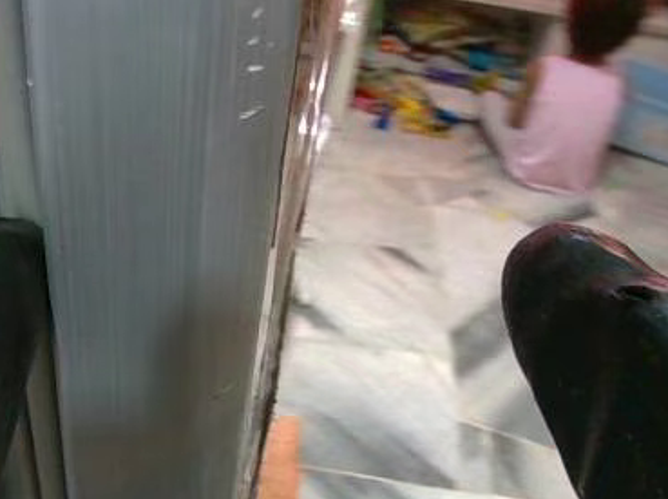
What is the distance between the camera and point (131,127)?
80 millimetres

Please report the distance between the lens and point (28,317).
86 millimetres

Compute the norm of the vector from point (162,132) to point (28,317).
28 millimetres

